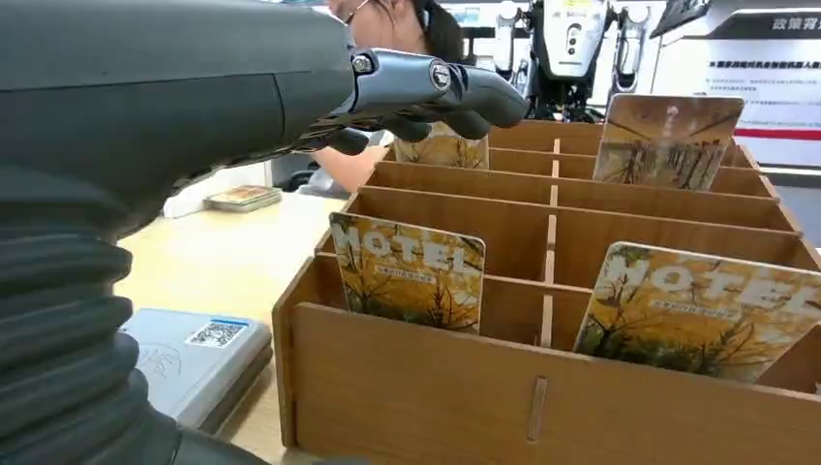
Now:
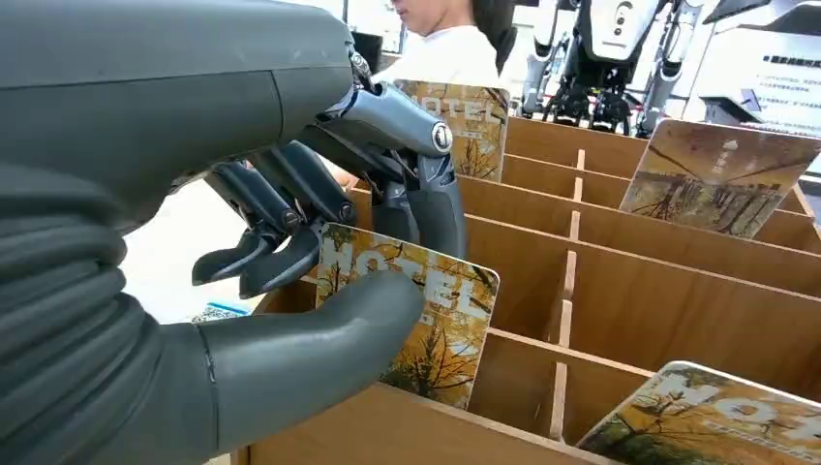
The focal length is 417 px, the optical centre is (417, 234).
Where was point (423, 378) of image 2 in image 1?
[437, 322]
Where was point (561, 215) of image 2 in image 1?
[541, 191]
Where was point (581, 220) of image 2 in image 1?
[559, 191]
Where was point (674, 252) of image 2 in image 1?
[643, 210]
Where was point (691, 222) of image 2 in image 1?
[654, 183]
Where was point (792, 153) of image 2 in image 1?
[722, 112]
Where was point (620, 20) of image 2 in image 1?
[572, 41]
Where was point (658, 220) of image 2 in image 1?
[626, 184]
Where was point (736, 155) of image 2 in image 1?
[679, 118]
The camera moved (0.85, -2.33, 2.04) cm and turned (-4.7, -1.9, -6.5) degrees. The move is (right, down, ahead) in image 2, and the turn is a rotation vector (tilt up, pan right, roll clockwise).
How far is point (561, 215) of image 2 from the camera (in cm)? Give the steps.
In image 1: (541, 191)
Lens distortion: small
With the camera's turn undone = (541, 191) rotated by (4.7, 1.9, 6.5) degrees = (564, 171)
Disparity in y = 171 − 215 = -44 px
Pixels from centre = 171 − 234 = -63 px
Depth = (focal length × move down − pixels from centre × move ahead) / disparity = (417 × (-2.33) − (-63) × 2.04) / (-44) = (-971.61 − (-128.52)) / (-44) = -843.09 / (-44) = 19.2 cm
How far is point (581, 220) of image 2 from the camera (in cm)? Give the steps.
In image 1: (559, 191)
Lens distortion: small
With the camera's turn undone = (559, 191) rotated by (4.7, 1.9, 6.5) degrees = (582, 173)
Disparity in y = 173 − 220 = -47 px
Pixels from centre = 173 − 234 = -61 px
Depth = (focal length × move down − pixels from centre × move ahead) / disparity = (417 × (-2.33) − (-61) × 2.04) / (-47) = (-971.61 − (-124.44)) / (-47) = -847.17 / (-47) = 18.0 cm
